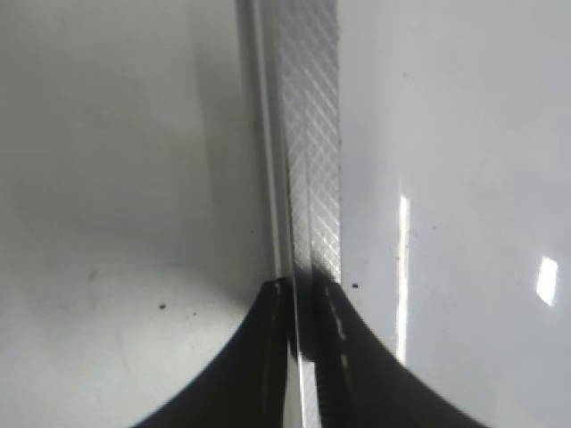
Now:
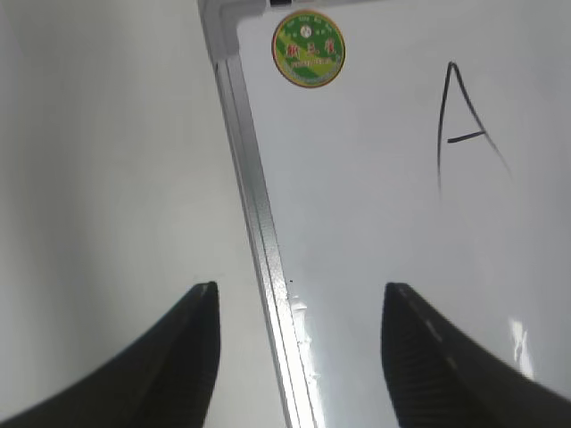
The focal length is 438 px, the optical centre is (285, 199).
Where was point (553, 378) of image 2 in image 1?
out of view
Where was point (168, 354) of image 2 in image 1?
on the gripper
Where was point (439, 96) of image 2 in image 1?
out of view
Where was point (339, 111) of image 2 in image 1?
out of view
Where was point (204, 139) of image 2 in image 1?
out of view
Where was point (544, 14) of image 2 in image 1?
out of view
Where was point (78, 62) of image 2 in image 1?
out of view
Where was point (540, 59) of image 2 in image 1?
out of view
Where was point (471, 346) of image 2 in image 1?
on the gripper
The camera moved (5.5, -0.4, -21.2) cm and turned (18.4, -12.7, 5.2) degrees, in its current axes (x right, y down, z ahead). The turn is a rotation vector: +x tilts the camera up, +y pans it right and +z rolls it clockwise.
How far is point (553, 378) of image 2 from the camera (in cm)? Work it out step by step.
Same point in image 1: out of view, so can't triangulate
Depth ≈ 37.6 cm
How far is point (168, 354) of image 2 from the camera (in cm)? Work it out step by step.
Same point in image 1: it moves with the camera, so can't triangulate
Depth ≈ 8.4 cm
